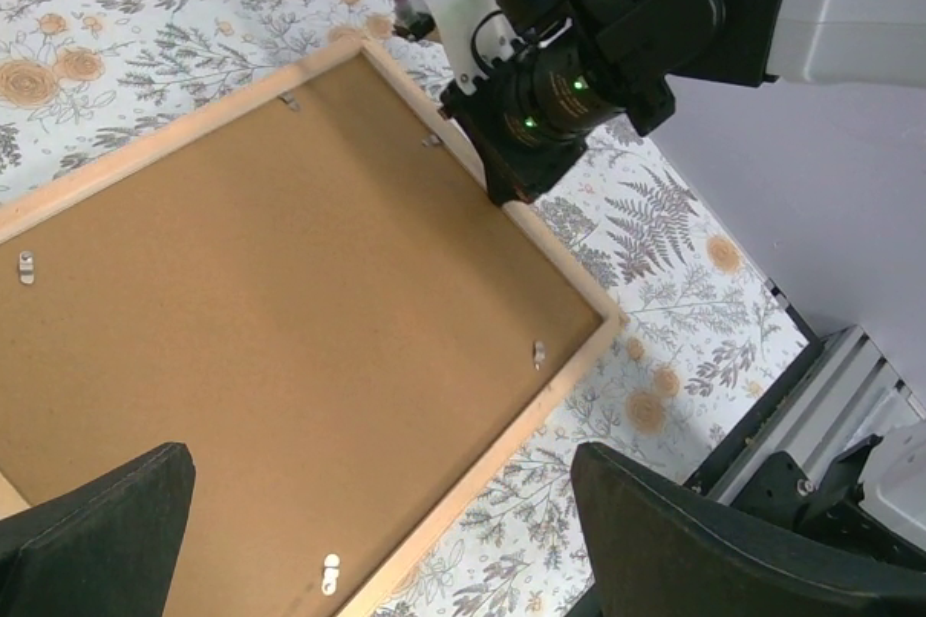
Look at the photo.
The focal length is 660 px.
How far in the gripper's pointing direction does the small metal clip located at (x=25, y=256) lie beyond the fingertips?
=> 23.4 cm.
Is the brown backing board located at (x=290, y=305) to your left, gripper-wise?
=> Yep.
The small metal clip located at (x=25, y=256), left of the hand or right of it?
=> Left.
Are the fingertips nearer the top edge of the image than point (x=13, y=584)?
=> Yep.
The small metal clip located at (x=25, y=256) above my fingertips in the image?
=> Yep.
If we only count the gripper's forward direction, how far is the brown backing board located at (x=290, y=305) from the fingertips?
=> 24.7 cm.
